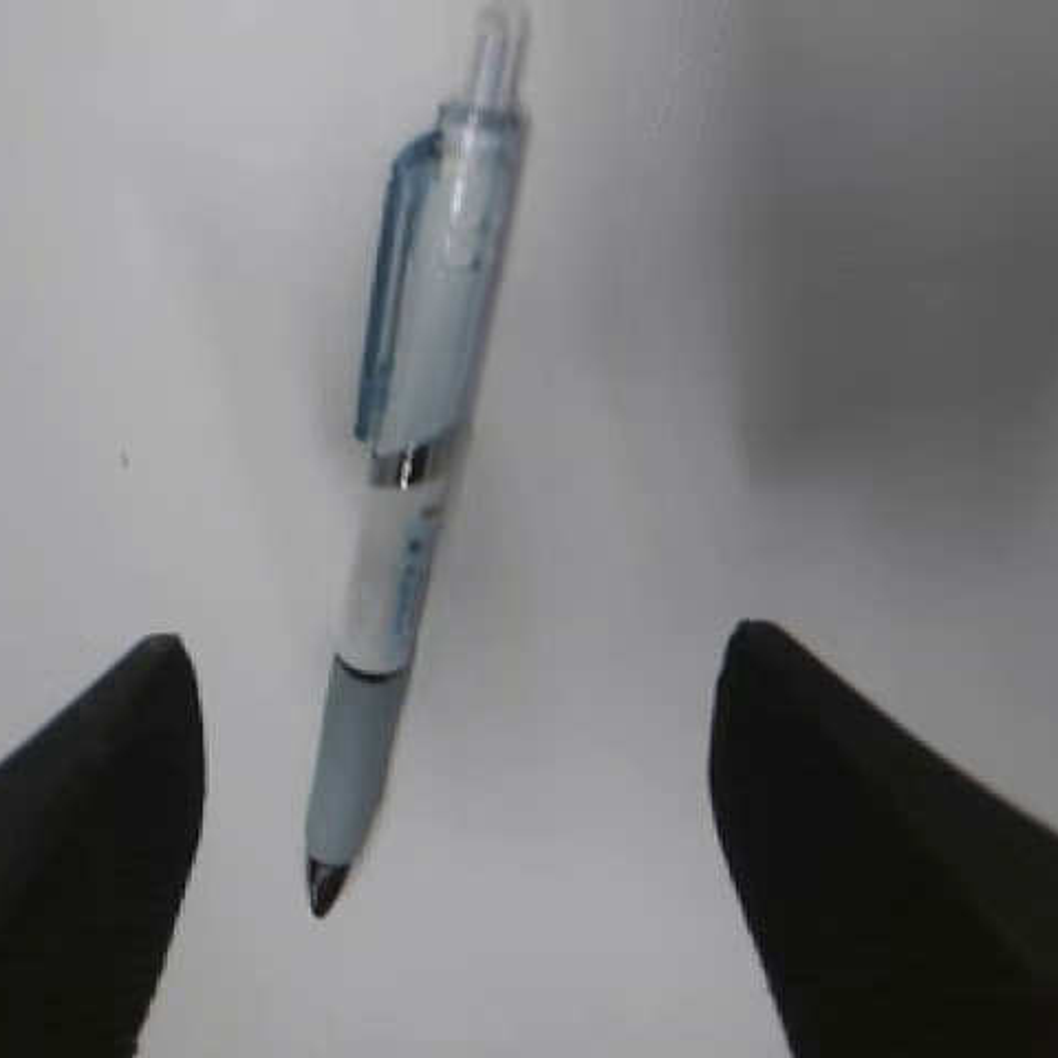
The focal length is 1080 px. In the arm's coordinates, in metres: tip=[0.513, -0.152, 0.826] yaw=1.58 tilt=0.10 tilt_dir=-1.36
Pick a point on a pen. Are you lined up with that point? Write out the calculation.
Pen: at (455, 175)
Where the gripper would land: (487, 513)
Error right in the picture ≈ -0.006 m
Error up in the picture ≈ 0.051 m
Picture right, in the arm's axes = (cos(yaw), sin(yaw)) = (cos(1.58), sin(1.58)) = (-0.009, 1.000)
Picture up, in the arm's axes = (-sin(yaw), cos(yaw)) = (-1.000, -0.009)
Move = error right × picture right + error up × picture up = -0.006 × (-0.009, 1.000) + 0.051 × (-1.000, -0.009) = (-0.051, -0.006) m
Goal = tip + move = (0.513, -0.152) + (-0.051, -0.006) = (0.462, -0.158) m
Distance to move = √((-0.051)² + (-0.006)²) = 0.051 m
Lined up (within 0.02 m)? 0.051 ≥ 0.02, so no
